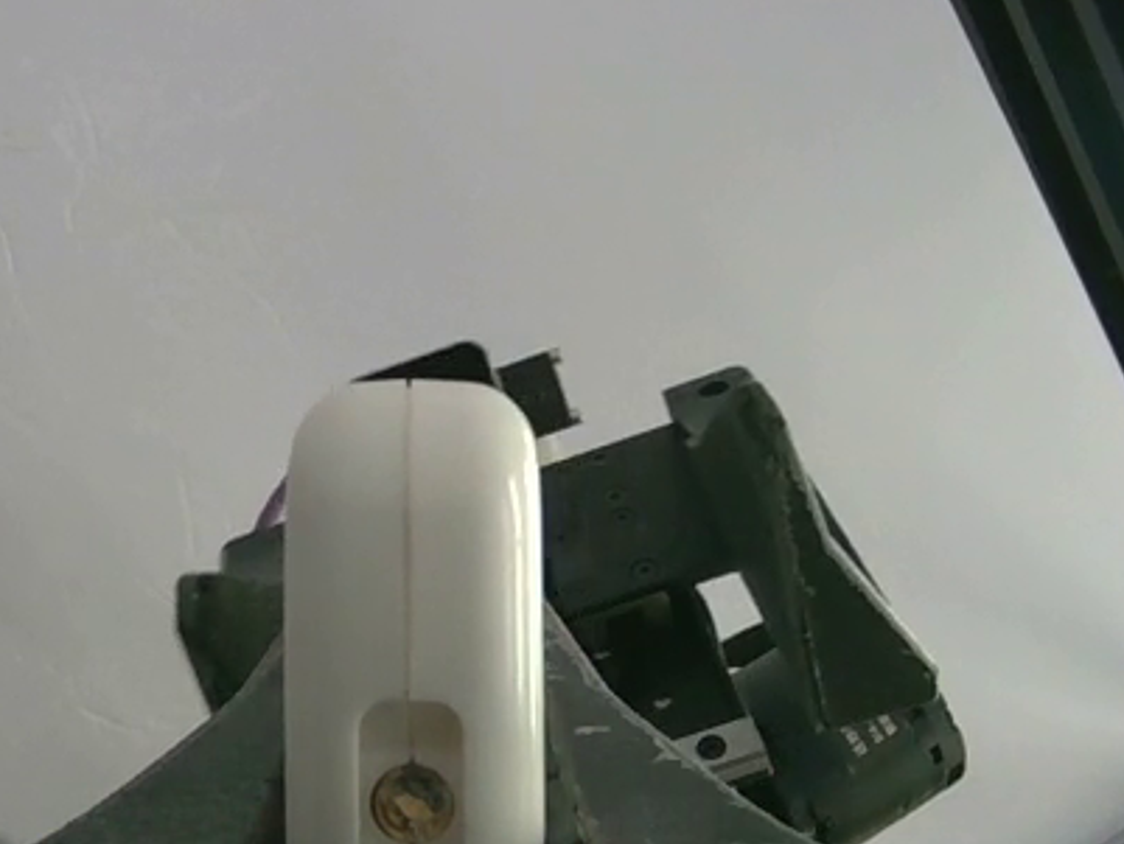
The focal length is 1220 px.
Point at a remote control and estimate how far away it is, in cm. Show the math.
Position in the image: (413, 553)
Edges: (284, 758), (545, 758)
Apparent size = 545 - 284 = 261 px
Physical size: about 1.6 cm
Depth = focal length * physical size / apparent size = 1220 * 1.6 / 261 = 7.5 cm
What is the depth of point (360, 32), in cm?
79.9
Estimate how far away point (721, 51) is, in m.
0.845
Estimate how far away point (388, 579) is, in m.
0.075
